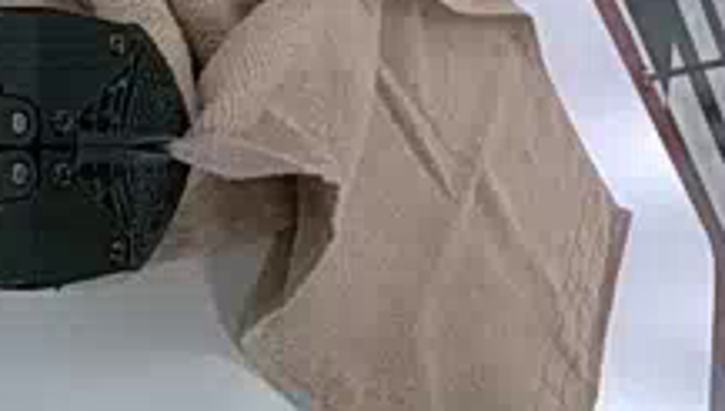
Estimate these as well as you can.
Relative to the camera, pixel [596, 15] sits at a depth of 66.8 cm.
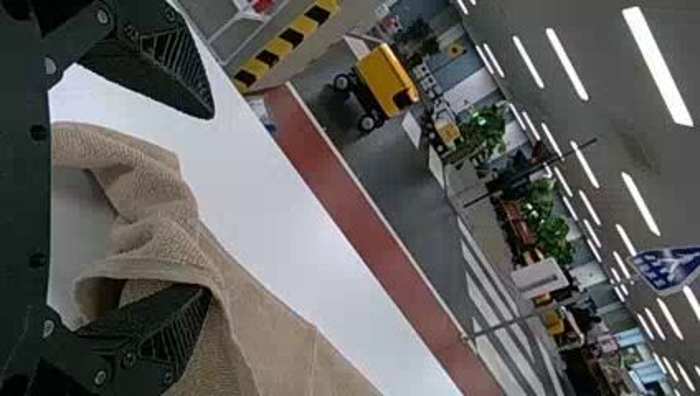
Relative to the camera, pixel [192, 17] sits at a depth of 204.1 cm.
